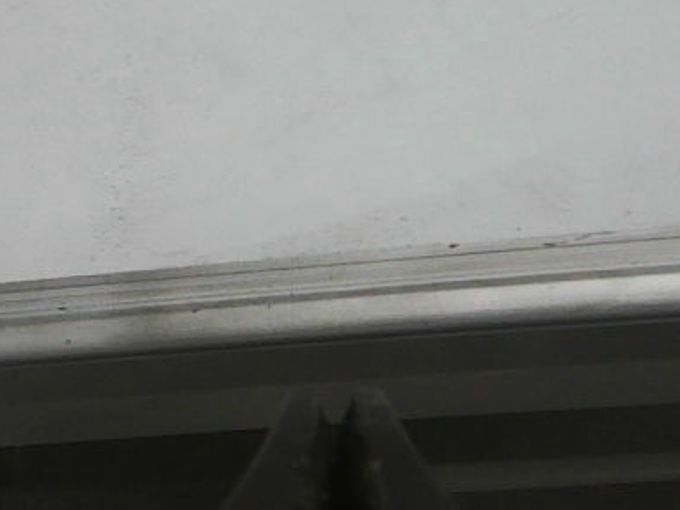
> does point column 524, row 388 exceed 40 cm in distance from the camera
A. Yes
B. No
B
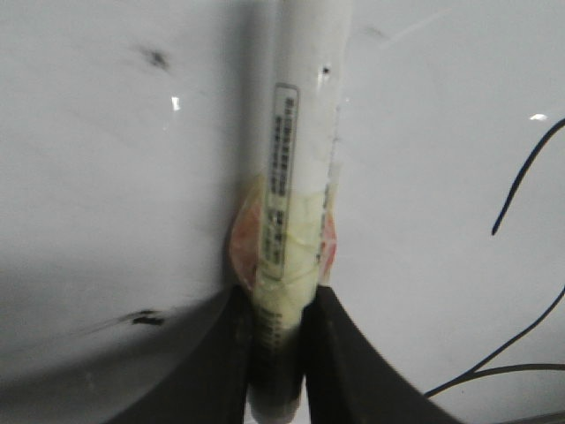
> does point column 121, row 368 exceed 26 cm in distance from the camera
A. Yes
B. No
B
